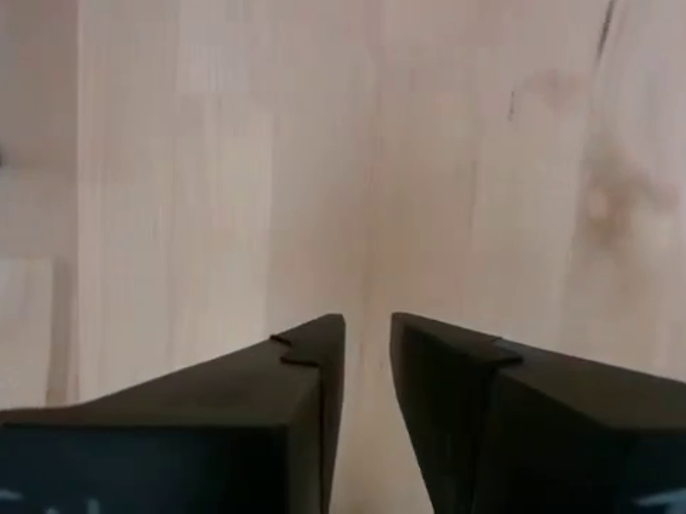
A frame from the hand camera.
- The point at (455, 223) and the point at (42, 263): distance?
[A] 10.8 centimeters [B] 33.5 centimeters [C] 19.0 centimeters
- [C]
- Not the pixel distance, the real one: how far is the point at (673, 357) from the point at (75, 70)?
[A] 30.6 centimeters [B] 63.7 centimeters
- [A]
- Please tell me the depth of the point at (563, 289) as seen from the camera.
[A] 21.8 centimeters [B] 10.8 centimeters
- [A]
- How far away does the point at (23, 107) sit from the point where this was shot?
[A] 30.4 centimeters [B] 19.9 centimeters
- [B]
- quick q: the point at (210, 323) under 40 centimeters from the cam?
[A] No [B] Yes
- [B]
